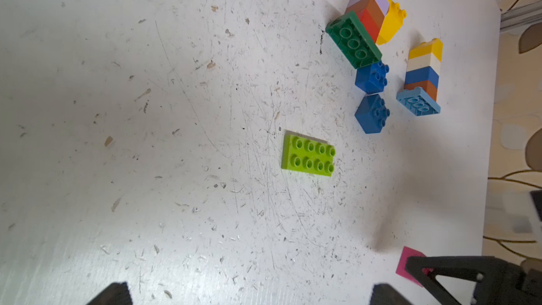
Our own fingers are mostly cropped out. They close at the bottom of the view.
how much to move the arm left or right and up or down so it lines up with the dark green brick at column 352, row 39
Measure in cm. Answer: Just 11.1 centimeters to the right and 7.2 centimeters up.
